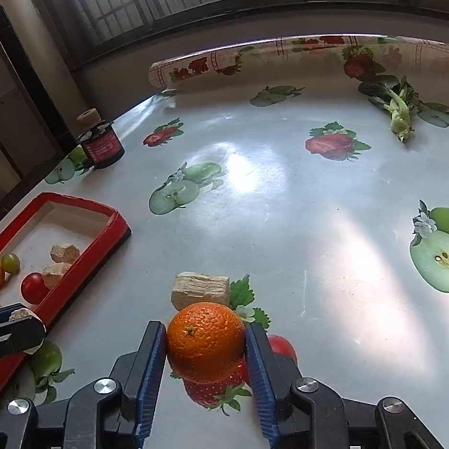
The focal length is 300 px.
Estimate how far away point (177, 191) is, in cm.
32.2
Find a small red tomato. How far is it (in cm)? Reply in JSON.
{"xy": [33, 290], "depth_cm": 25.2}
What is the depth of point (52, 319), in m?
0.238
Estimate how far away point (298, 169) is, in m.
0.281
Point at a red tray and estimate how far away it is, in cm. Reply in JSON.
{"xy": [119, 229], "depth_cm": 27.9}
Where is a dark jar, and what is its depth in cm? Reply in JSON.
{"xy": [100, 143], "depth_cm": 41.0}
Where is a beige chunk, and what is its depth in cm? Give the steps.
Position in the image: (191, 286)
Opposite edges: (172, 291), (228, 291)
Size in pixels = 228 - 172 = 56 px
Actual size ≈ 3.8 cm
Depth = focal length * actual size / size in pixels = 300 * 3.8 / 56 = 20.4 cm
